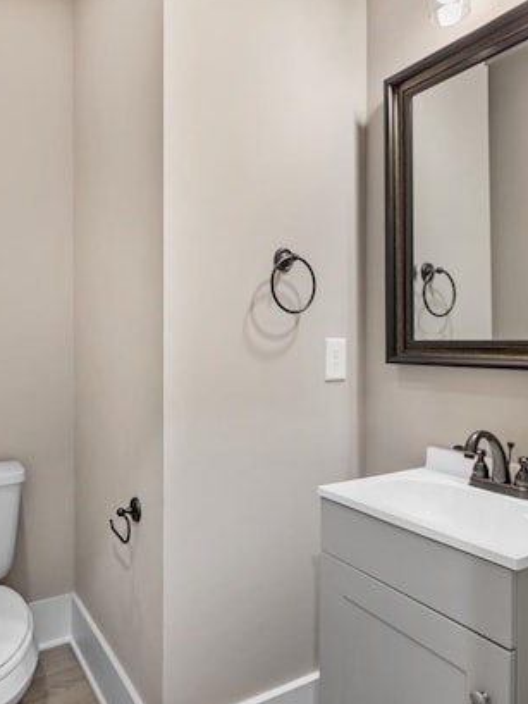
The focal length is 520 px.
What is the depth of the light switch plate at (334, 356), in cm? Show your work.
Edges: (335, 337), (335, 381)
Actual size ≈ 14.4 cm
Size in the image = 381 - 337 = 44 px
Distance = focal length · actual size / size in the image = 520 · 14.4 / 44 = 170.2 cm
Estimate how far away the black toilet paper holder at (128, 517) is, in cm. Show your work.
Edges: (137, 497), (116, 539)
Actual size ≈ 14.1 cm
Size in the image = √((137 - 116)² + (539 - 497)²) = 47 px
Distance = focal length · actual size / size in the image = 520 · 14.1 / 47 = 156.0 cm
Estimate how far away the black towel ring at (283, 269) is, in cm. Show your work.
Edges: (293, 250), (293, 315)
Actual size ≈ 19.3 cm
Size in the image = 315 - 250 = 65 px
Distance = focal length · actual size / size in the image = 520 · 19.3 / 65 = 154.4 cm
